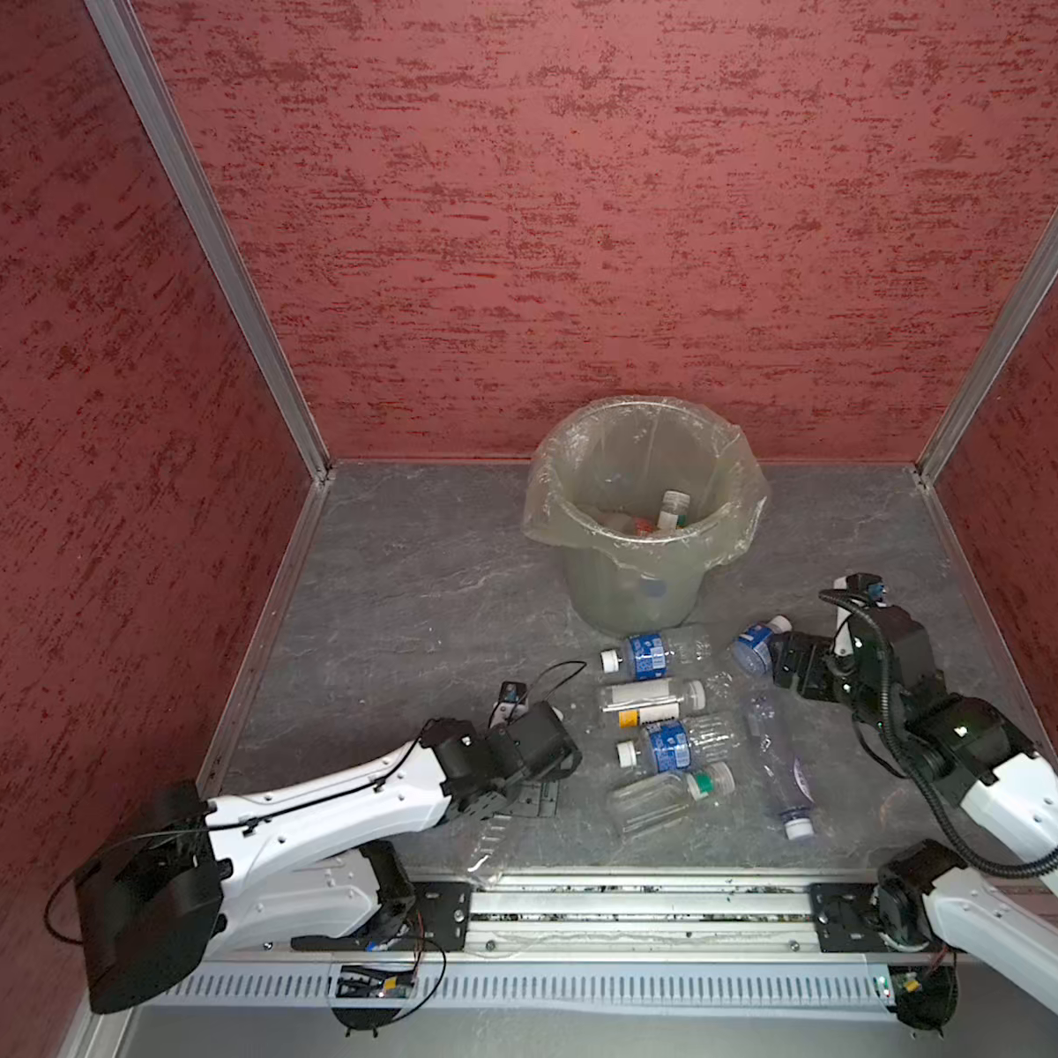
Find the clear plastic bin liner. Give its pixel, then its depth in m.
(653, 488), 1.010 m
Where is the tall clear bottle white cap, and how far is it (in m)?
(786, 758), 0.885 m
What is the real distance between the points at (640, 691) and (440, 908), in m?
0.37
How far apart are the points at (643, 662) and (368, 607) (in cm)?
46.3
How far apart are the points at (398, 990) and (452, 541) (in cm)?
64.0
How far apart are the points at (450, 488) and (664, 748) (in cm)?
64.0
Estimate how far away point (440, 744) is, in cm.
58.2
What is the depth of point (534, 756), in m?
0.63
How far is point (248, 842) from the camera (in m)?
0.45
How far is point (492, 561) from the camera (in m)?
1.10
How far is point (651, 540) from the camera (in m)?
0.77
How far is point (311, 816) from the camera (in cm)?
47.9
